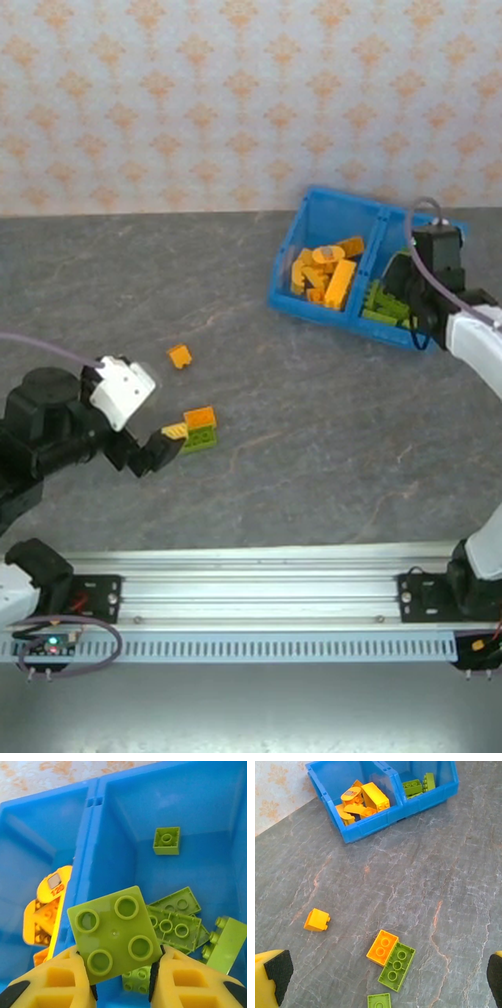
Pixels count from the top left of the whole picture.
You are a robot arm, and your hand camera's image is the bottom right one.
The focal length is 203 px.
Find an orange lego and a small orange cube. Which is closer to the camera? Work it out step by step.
Orange lego: at (382, 947), depth ≈ 31.5 cm
Small orange cube: at (316, 920), depth ≈ 35.2 cm
Compare the depths: 31.5 < 35.2
Closer: orange lego
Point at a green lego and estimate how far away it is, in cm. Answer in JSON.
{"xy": [396, 966], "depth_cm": 30.0}
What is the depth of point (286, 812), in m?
0.595
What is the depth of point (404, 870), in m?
0.419
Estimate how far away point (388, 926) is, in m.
0.355
